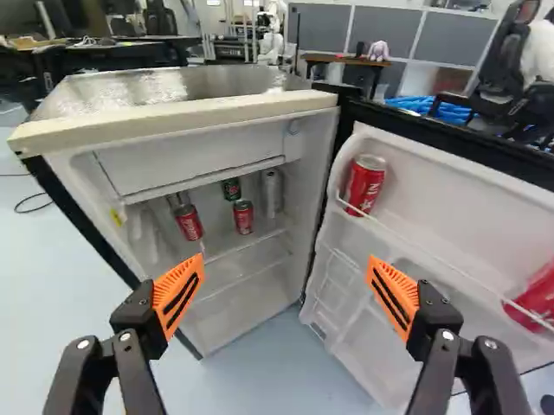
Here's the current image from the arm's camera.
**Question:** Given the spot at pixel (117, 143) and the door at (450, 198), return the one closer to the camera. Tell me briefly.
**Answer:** That's the spot at pixel (117, 143).

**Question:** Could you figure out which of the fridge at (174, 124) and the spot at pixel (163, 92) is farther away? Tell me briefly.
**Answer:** The spot at pixel (163, 92) is farther.

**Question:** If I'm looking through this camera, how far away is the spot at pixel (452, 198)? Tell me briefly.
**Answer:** Its depth is about 30 cm.

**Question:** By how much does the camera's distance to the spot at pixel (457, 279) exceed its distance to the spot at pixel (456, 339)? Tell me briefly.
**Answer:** 20 cm more distance.

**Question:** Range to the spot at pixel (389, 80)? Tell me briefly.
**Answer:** The depth is 295 cm.

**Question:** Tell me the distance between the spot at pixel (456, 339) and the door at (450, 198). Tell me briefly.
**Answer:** Just about 27 cm.

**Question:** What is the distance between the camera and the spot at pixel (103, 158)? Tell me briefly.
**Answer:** Close to 30 cm.

